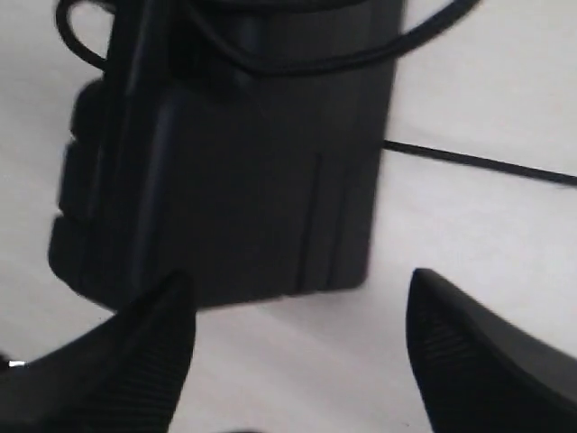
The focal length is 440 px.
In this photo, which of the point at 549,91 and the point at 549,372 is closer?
the point at 549,372

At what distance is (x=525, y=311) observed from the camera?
0.318 m

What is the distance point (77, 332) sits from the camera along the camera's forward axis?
40.3 centimetres

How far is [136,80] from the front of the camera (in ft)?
0.499

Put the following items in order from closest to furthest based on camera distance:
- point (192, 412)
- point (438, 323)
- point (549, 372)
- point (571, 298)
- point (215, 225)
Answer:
point (549, 372)
point (438, 323)
point (215, 225)
point (571, 298)
point (192, 412)

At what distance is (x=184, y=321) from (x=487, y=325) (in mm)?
67

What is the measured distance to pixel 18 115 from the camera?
0.425m

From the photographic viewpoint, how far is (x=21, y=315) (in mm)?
415

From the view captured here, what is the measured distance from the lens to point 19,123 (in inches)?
16.70

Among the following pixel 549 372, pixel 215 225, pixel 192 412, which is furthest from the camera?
pixel 192 412

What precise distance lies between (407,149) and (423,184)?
0.030 metres

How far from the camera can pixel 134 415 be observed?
3.12 inches

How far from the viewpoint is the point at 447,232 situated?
33.6 centimetres

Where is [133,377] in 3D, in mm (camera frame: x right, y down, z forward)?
(-27, 31, 79)

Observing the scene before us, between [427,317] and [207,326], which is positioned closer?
[427,317]

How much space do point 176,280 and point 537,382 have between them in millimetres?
76

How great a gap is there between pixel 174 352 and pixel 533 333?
299mm

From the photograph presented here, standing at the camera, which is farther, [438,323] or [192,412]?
[192,412]

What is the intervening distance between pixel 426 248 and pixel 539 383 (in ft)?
0.928

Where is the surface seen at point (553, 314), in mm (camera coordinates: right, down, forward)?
(186, 81, 314)

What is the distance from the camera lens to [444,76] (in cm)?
34.6

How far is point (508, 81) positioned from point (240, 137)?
250mm

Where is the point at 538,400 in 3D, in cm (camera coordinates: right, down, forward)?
(3.4, 2.7, 6.0)
